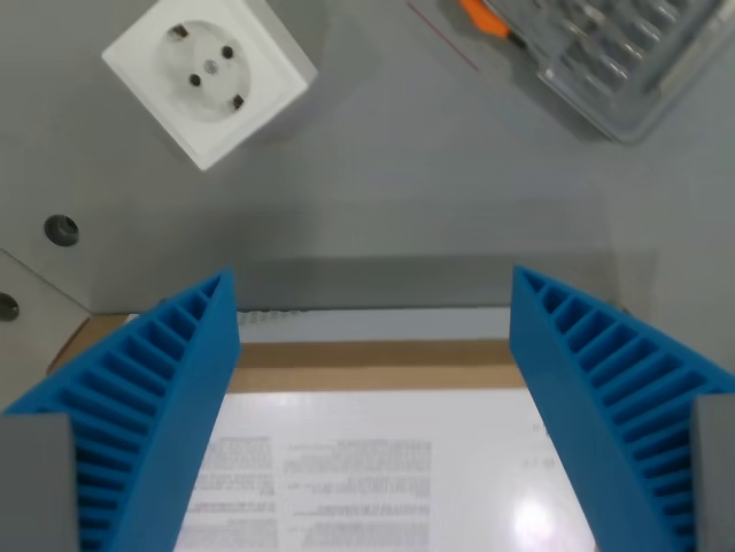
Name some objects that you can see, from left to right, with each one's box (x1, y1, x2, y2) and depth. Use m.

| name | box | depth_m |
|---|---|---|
| white power socket | [102, 0, 317, 170] | 0.304 |
| white printed paper | [176, 390, 594, 552] | 0.354 |
| clear plastic case | [485, 0, 735, 143] | 0.314 |

